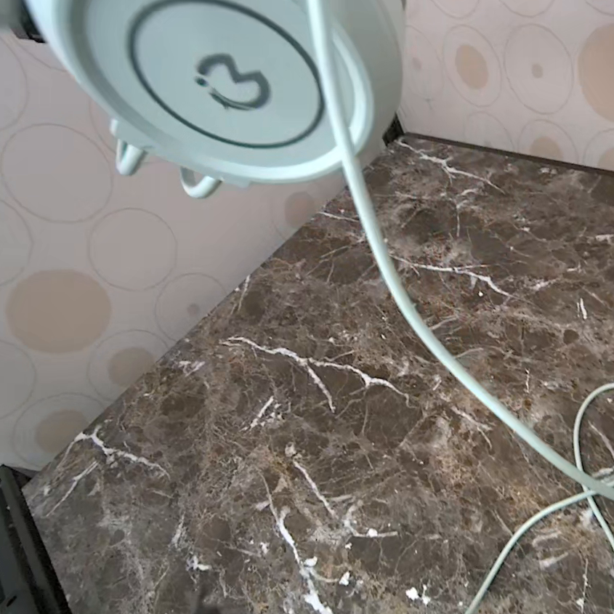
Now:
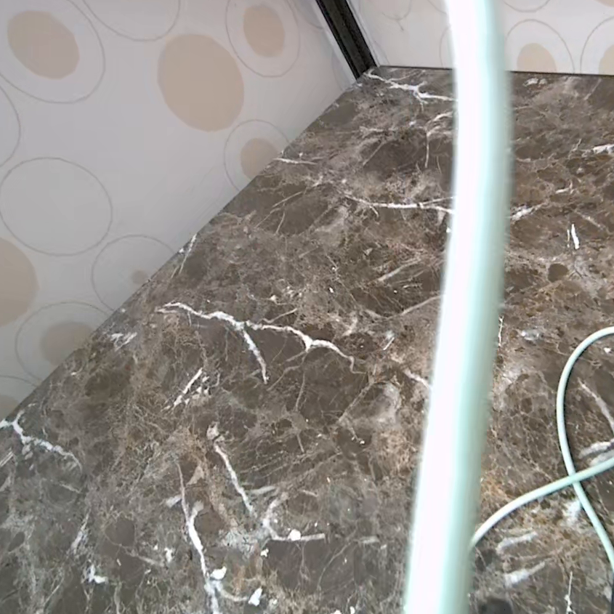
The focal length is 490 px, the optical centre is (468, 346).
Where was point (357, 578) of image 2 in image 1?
[426, 564]
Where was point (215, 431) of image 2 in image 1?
[292, 449]
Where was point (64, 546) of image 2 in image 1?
[165, 541]
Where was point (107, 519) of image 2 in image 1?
[203, 520]
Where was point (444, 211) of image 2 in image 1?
[476, 276]
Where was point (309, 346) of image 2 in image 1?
[368, 383]
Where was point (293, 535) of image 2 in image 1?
[371, 533]
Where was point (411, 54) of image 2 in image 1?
[436, 129]
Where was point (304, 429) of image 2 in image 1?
[371, 450]
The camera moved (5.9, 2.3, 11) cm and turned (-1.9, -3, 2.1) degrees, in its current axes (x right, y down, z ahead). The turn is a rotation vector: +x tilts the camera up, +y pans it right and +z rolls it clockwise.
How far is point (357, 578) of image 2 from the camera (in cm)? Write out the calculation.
In image 1: (426, 564)
Lens distortion: small, but non-square pixels can throw off triangulation
Estimated depth ≈ 29.1 cm
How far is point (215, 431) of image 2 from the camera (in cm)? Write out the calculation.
In image 1: (292, 449)
Lens distortion: small, but non-square pixels can throw off triangulation
Estimated depth ≈ 40.4 cm
